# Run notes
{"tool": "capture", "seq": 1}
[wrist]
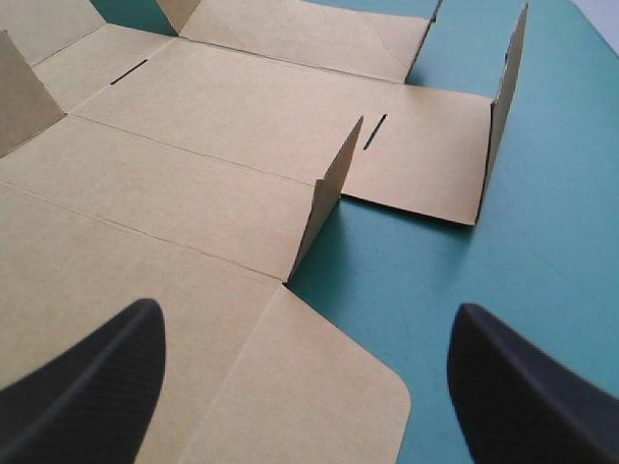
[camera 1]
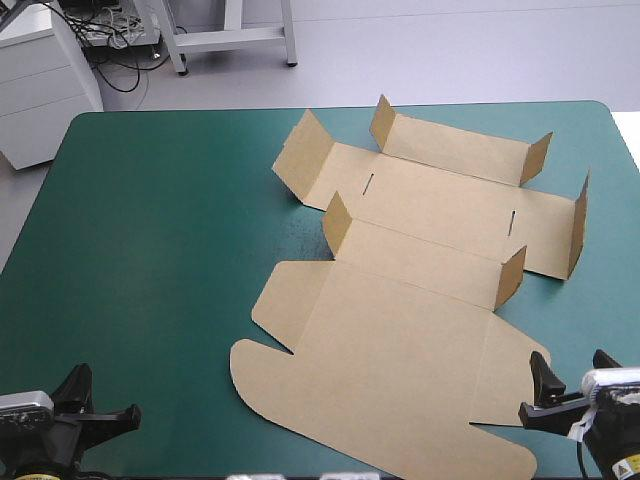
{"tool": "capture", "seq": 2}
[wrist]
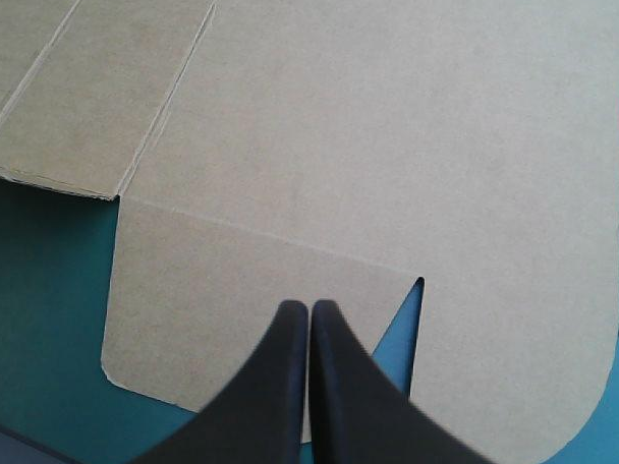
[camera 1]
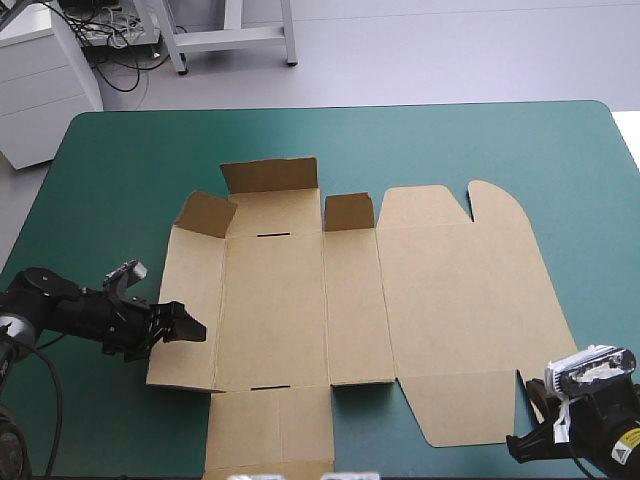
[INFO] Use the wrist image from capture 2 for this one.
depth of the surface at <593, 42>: 33.3 centimeters
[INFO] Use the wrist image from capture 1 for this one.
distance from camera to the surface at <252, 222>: 37.5 centimeters
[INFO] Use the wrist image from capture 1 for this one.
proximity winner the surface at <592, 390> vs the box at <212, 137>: the surface at <592, 390>
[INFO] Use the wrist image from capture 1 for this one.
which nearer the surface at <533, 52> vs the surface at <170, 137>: the surface at <170, 137>
